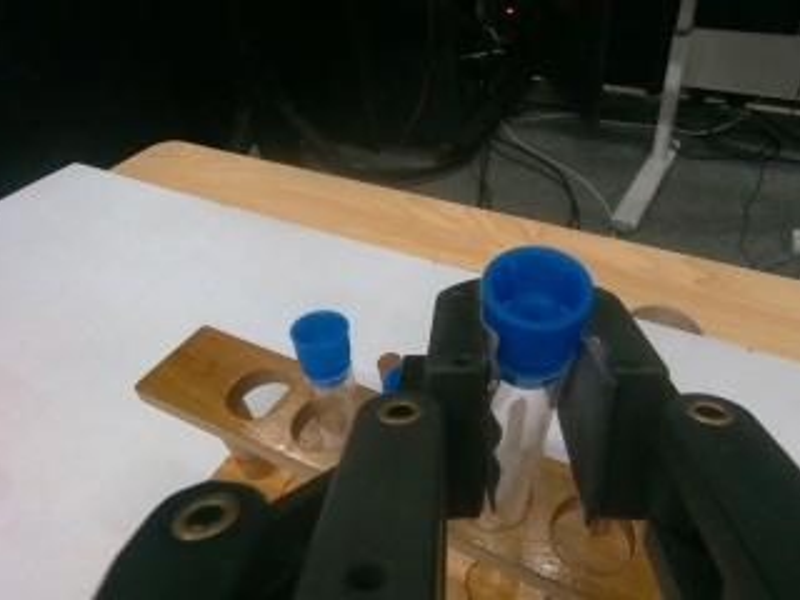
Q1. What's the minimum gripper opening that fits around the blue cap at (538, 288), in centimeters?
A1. Roughly 1.3 centimeters

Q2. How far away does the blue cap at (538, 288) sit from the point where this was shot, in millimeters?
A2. Roughly 78 millimeters

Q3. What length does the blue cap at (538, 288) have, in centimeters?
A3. Roughly 1.9 centimeters

